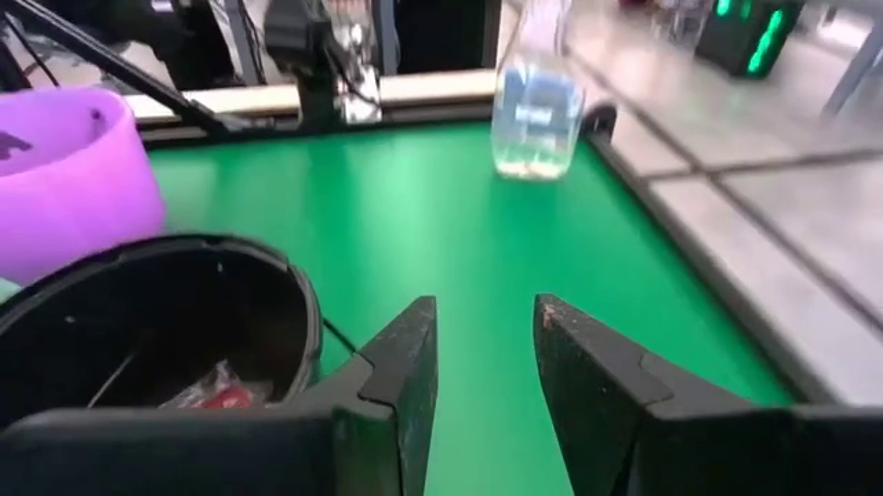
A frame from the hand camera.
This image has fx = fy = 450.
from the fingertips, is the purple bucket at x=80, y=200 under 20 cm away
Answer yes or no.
no
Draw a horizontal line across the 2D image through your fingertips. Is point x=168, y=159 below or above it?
above
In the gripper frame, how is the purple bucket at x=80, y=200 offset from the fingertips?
30.5 cm to the left, 3.8 cm down and 25.6 cm forward
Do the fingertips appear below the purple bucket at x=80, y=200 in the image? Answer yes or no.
yes
